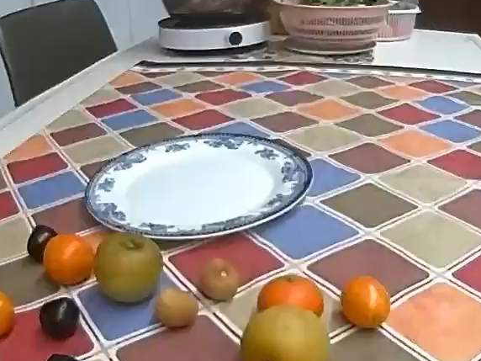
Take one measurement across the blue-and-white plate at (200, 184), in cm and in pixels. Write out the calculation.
Real size ≈ 21.8 cm
Edges: (85, 204), (310, 167)
Size in the image = sqrt((310 - 85)^2 + (204 - 167)^2) = 228 px
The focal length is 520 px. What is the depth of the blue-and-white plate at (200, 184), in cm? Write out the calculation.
Distance = focal length * real size / size in the image = 520 * 21.8 / 228 = 49.7 cm
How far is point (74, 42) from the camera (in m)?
1.115
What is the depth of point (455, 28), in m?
2.483
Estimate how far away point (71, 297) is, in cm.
34.9
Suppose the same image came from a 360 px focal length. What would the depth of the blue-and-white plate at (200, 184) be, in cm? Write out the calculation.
Distance = focal length * real size / size in the image = 360 * 21.8 / 228 = 34.4 cm
